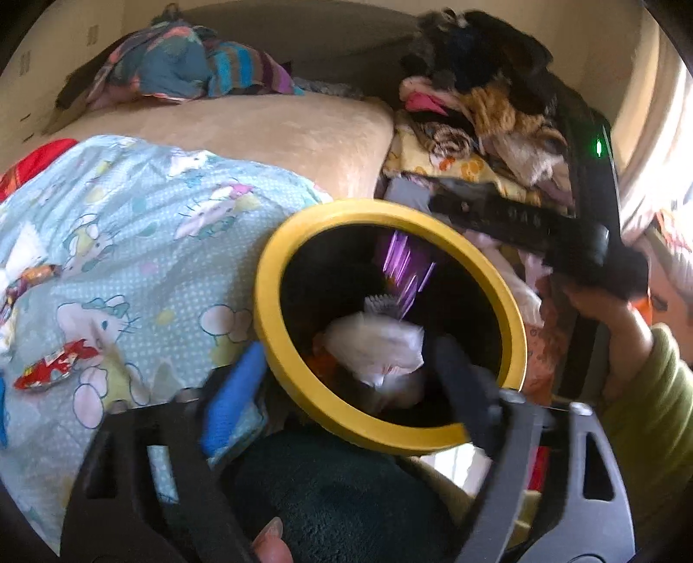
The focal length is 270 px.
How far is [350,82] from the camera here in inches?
46.26

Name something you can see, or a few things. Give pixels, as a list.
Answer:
- crumpled white printed wrapper (377,341)

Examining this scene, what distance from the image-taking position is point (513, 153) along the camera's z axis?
2.370 feet

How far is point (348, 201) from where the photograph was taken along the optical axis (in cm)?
29.8

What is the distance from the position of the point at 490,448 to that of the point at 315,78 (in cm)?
162.4

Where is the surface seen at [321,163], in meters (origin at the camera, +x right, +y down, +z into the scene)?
(-0.047, -0.210, 0.467)

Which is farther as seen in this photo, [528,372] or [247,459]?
[528,372]

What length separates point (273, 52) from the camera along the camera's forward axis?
3.627 feet

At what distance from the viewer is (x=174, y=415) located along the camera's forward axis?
6.0 cm

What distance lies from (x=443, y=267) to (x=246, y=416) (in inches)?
11.01

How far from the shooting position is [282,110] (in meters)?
0.70

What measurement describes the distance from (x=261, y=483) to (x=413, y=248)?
289 millimetres

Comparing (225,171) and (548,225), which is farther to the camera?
(225,171)

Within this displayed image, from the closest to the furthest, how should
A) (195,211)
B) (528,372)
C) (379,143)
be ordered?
1. (195,211)
2. (528,372)
3. (379,143)

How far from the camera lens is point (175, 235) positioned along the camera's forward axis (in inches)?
9.55

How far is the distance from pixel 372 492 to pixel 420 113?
1.07m

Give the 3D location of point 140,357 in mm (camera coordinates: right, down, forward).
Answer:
(-146, 58, 140)

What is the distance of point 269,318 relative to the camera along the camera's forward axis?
0.17 meters
